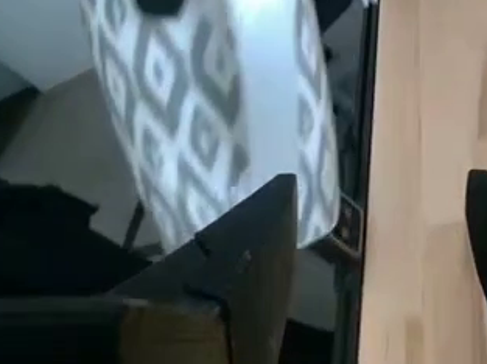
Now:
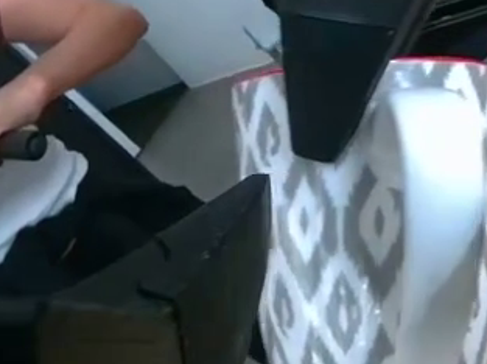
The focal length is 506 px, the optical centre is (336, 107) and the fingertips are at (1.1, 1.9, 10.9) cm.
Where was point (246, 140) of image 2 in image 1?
[95, 21]
